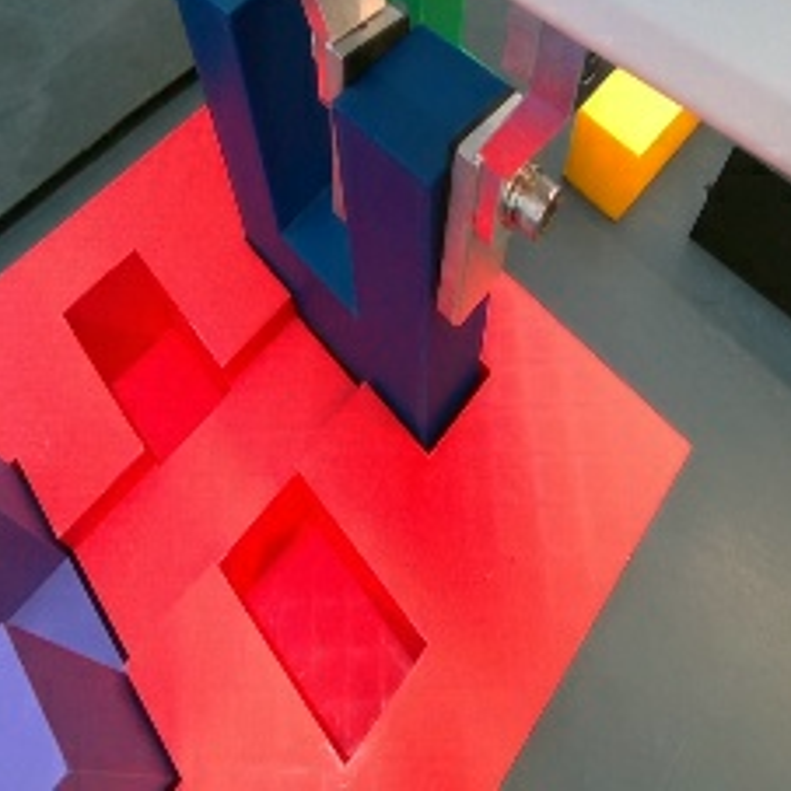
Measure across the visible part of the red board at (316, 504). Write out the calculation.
True size ~ 23.0 cm
Opposite edges: (38, 248), (540, 710)
Size in the image = sqrt((540 - 38)**2 + (710 - 248)**2) = 682 px
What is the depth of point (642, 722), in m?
0.20
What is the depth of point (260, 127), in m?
0.17
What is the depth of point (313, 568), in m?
0.21
